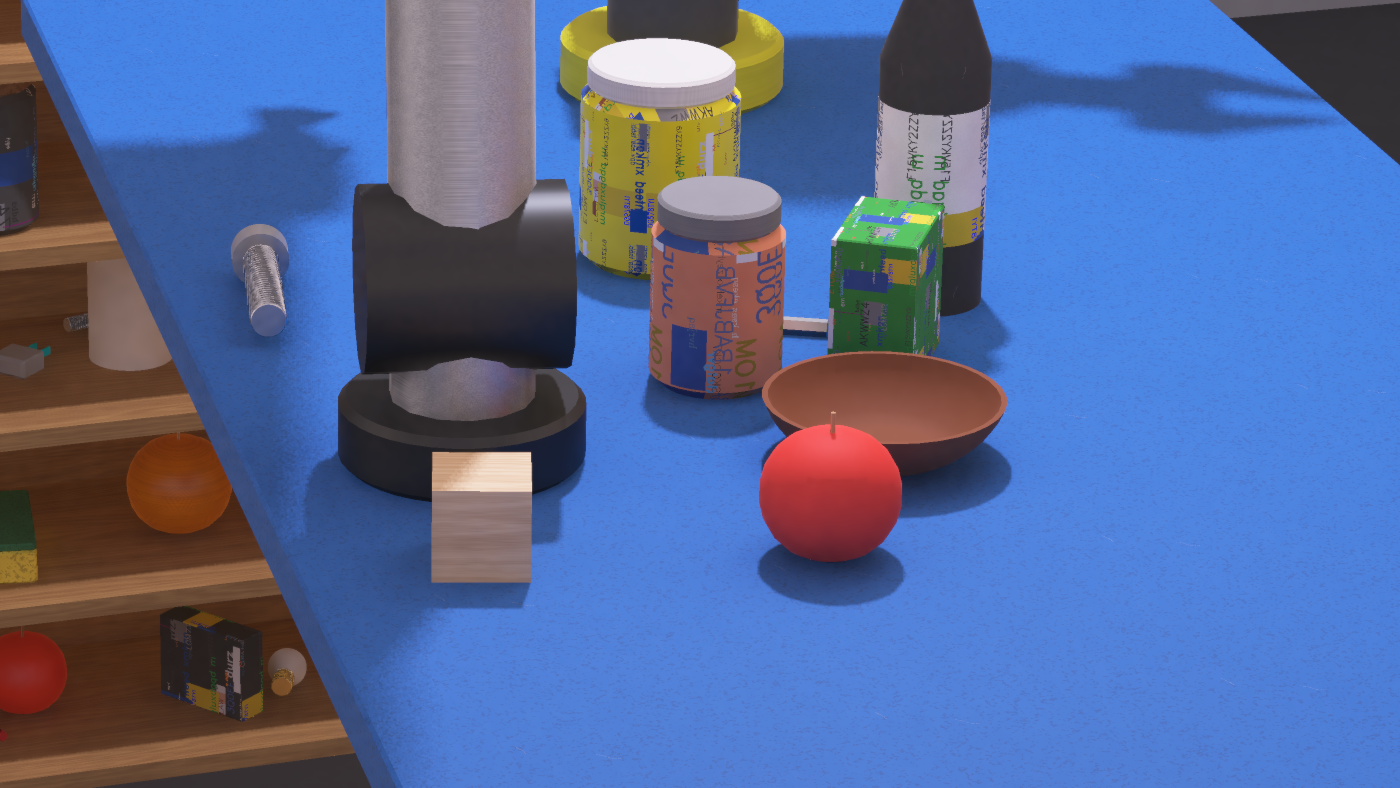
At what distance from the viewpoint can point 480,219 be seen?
2506mm

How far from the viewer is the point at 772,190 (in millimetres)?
2661

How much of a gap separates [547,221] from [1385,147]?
10.079 feet

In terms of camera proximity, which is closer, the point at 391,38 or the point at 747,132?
the point at 391,38

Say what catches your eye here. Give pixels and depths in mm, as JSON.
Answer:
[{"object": "jar", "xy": [649, 140], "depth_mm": 2785}]

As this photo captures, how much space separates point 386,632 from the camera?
238.9cm

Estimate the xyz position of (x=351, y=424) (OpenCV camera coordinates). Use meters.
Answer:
(-0.172, 0.015, 2.543)

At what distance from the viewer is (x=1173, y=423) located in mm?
2648

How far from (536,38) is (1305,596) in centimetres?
91.0

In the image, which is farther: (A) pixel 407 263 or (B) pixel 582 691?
(A) pixel 407 263

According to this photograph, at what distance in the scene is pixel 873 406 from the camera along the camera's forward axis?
8.644 feet

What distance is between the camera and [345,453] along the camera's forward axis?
255.6cm

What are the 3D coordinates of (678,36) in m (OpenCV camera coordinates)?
(-0.013, -0.214, 3.075)

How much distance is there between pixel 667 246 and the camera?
2.64 meters

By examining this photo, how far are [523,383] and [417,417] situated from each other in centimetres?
5.5

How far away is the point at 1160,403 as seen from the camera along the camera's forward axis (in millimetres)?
2673

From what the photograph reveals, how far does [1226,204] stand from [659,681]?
730 mm

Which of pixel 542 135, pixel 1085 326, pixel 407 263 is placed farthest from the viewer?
pixel 542 135
